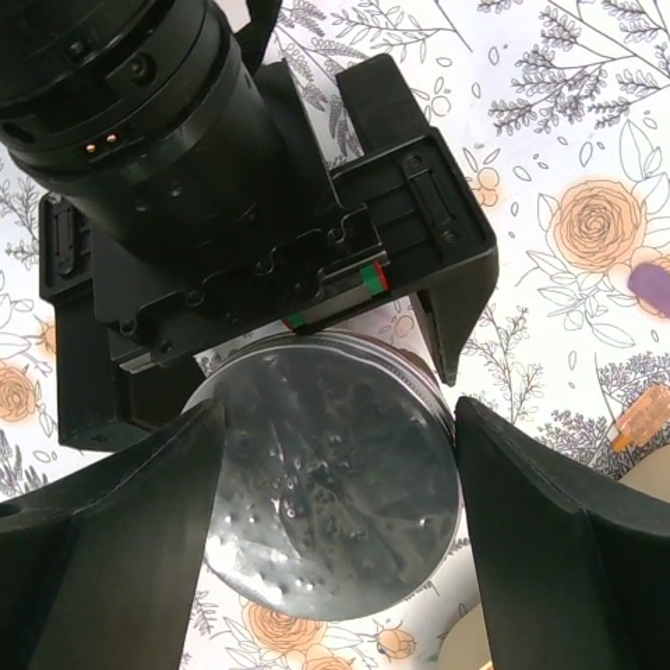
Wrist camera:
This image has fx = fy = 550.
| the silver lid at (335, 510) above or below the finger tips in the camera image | below |
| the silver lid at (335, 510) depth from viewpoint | 15 cm |
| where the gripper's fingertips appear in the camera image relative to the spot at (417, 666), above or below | above |
